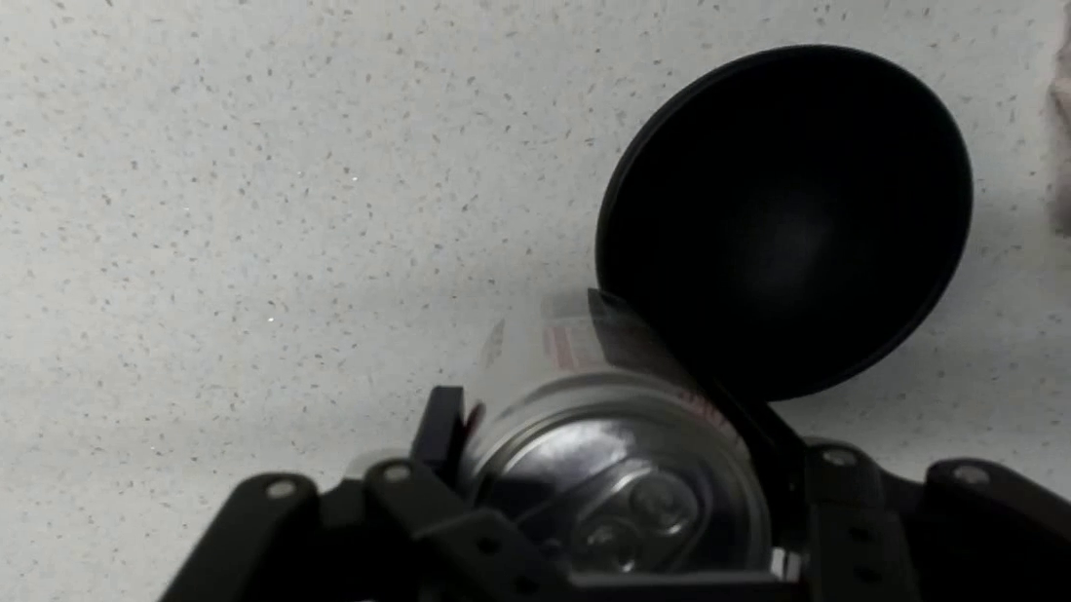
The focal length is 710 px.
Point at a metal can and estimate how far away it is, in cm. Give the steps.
Pixel: (605, 454)
Opposite edges: (469, 433), (733, 428)
Span in the image = sqrt((733 - 469)**2 + (433 - 428)**2) = 264 px
Real span ~ 5.1 cm
Depth = focal length * real span / span in the image = 710 * 5.1 / 264 = 13.7 cm
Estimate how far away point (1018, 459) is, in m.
0.339
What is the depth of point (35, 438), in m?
0.350
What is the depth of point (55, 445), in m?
0.351
